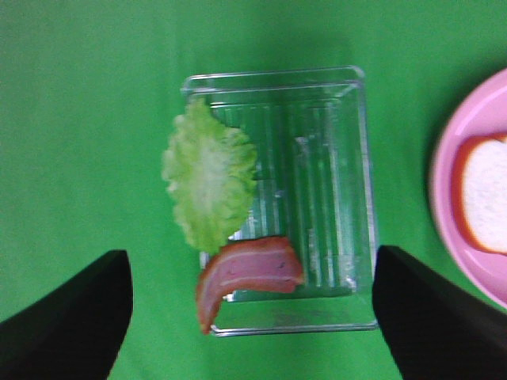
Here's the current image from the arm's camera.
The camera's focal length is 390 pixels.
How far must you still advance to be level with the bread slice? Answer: 19.2 cm
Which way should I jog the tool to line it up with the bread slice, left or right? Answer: right
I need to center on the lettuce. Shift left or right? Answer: left
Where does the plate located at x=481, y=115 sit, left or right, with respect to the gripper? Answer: right
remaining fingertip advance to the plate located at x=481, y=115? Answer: 21.8 cm
